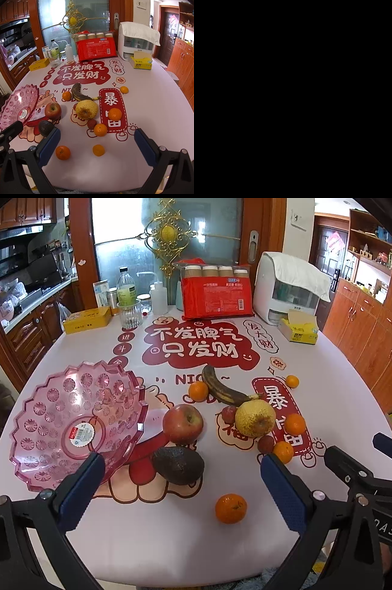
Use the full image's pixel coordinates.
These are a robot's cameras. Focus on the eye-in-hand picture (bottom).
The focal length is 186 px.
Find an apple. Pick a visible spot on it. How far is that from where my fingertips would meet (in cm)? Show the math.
Where the fingertips would meet: at (180, 450), depth ≈ 13.1 cm
Apple: at (183, 423), depth ≈ 27.9 cm
Forward = object depth - fingertip depth = 27.9 - 13.1 = 14.8 cm
Right of the fingertips ≈ 0.3 cm
Down from the fingertips ≈ -0.3 cm
Total distance = √(forward² + right² + down²) = √(14.8² + 0.3² + (-0.3)²) = 14.8 cm
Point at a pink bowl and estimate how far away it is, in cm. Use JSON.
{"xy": [73, 424], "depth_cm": 33.1}
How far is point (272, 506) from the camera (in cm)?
23.6
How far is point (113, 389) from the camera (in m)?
0.34
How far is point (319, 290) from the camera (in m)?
0.46
